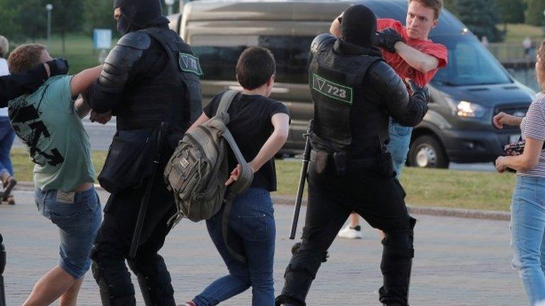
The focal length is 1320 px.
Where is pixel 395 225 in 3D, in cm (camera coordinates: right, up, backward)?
(66, -39, -706)

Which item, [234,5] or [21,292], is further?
[234,5]

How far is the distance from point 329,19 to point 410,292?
11.0 metres

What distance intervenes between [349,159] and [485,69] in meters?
13.0

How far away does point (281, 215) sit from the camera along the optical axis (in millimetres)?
13513

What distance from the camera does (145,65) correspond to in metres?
6.18

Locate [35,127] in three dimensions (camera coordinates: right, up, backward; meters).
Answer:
(-1.15, 0.12, -6.41)

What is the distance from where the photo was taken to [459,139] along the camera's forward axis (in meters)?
18.8

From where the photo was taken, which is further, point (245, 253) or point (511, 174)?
point (511, 174)

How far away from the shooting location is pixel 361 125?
6.90m

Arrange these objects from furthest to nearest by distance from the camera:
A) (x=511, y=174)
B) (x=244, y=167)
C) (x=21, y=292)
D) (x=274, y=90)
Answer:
(x=274, y=90) → (x=511, y=174) → (x=21, y=292) → (x=244, y=167)

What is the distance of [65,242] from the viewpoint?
6.66m

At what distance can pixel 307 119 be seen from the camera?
19.5 meters

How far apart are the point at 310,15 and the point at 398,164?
36.1ft

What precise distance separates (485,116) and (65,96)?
12997mm

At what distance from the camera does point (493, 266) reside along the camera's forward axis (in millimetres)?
10097

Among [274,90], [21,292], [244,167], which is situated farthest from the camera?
[274,90]

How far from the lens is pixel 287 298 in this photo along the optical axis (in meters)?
7.05

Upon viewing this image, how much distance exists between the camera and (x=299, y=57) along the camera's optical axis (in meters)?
19.7

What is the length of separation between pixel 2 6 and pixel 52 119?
67668 millimetres

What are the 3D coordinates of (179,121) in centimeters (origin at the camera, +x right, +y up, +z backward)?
(-45, 15, -637)

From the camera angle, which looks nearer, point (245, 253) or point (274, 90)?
point (245, 253)

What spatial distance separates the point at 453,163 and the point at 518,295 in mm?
11432
